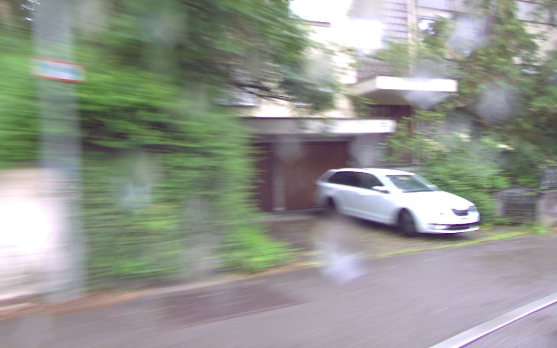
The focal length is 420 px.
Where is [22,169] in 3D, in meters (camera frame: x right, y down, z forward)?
(-2.75, -0.05, 4.33)

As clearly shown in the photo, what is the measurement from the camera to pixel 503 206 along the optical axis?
12.5 metres

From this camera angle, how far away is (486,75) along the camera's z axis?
1539 cm

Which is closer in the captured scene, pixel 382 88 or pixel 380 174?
pixel 380 174

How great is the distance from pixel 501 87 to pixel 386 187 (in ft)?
23.6

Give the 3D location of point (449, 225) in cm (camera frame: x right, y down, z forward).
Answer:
(369, 109, 943)

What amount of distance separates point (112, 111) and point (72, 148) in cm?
72

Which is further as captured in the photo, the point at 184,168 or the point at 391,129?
the point at 391,129

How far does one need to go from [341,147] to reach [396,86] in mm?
2697

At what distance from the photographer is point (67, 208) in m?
4.63

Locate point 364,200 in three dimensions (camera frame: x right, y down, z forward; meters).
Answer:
(2.19, 0.65, 11.03)

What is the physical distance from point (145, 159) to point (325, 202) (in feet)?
25.9

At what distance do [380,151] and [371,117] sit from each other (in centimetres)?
109

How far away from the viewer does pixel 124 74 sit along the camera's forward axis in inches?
204

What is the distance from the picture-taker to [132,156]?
5.16 meters

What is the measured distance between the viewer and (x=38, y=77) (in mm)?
4018

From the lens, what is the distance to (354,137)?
1521 centimetres

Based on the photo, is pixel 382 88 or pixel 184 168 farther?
pixel 382 88

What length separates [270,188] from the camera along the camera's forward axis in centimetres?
1396

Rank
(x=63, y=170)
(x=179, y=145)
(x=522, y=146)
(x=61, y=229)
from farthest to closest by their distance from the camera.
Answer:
(x=522, y=146)
(x=179, y=145)
(x=63, y=170)
(x=61, y=229)

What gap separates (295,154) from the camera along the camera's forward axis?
1437 centimetres

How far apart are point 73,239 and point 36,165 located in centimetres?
90

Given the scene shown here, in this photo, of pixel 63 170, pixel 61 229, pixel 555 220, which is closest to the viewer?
pixel 61 229
